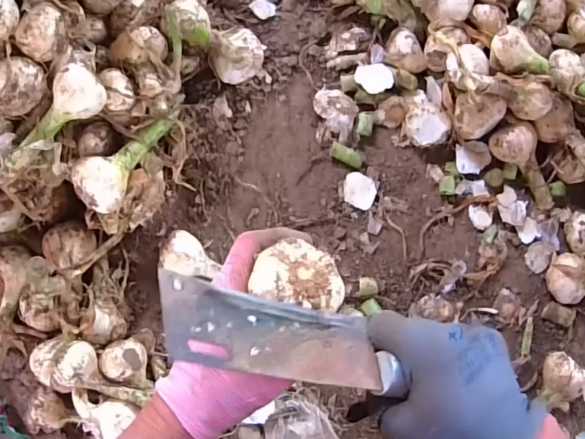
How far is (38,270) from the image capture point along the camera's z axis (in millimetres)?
352

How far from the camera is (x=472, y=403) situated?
0.741 ft

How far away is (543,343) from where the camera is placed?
473 mm

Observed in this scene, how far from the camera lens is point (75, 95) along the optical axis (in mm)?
352

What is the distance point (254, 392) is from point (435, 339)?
10.3cm

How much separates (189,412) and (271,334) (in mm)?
66

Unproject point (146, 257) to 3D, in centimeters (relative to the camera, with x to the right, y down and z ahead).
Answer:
(-15.6, 4.0, 48.3)

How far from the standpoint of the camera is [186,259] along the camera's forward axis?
1.456 ft

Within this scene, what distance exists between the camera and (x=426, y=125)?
0.471 metres

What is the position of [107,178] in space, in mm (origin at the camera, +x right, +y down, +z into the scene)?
(-162, -37, 387)

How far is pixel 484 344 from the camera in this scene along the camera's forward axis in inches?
9.76

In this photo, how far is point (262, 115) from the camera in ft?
1.666

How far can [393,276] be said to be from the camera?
482 millimetres

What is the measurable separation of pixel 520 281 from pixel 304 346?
0.348 m

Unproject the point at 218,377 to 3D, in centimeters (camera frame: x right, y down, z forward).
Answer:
(-4.0, 8.5, 24.1)
